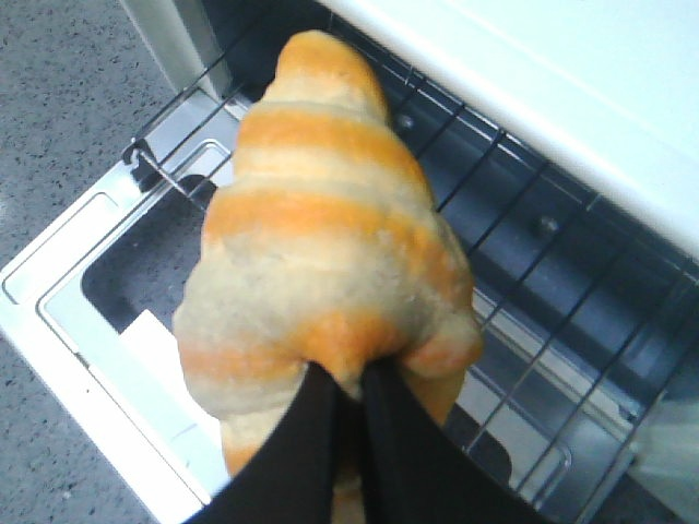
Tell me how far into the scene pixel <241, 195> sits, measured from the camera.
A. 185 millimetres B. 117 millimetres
B
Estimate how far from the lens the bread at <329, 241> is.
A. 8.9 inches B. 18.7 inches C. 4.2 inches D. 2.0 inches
C
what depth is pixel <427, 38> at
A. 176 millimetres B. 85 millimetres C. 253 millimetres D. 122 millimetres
D
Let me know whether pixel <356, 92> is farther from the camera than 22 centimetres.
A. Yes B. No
B
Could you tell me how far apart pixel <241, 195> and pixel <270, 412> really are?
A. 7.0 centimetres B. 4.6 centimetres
B
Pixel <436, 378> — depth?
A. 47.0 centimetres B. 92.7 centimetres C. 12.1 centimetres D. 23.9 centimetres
C
